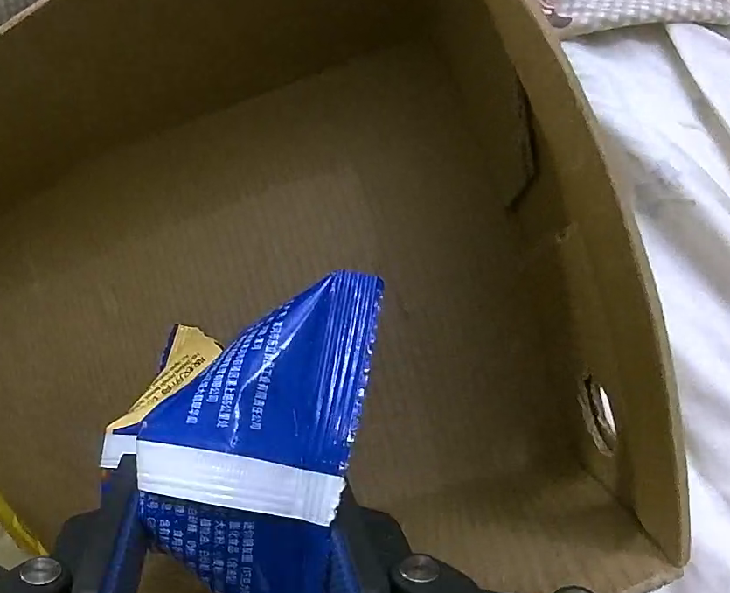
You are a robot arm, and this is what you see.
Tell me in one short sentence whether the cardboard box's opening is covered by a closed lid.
No, the box is open and its inside can be seen.
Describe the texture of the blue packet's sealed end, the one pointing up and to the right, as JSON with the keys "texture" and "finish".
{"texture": "ridged", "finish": "shiny"}
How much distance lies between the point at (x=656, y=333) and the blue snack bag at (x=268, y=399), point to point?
77mm
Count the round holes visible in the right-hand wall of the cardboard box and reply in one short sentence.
There is one round hole in the right-hand wall.
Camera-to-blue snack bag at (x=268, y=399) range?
96mm
